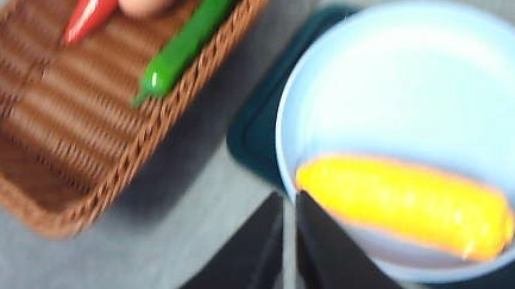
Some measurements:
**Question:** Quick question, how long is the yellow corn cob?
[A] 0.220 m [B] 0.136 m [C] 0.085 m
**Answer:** B

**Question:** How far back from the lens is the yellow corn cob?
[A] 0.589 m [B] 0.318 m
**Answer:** B

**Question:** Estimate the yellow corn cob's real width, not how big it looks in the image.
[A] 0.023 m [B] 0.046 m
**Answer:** B

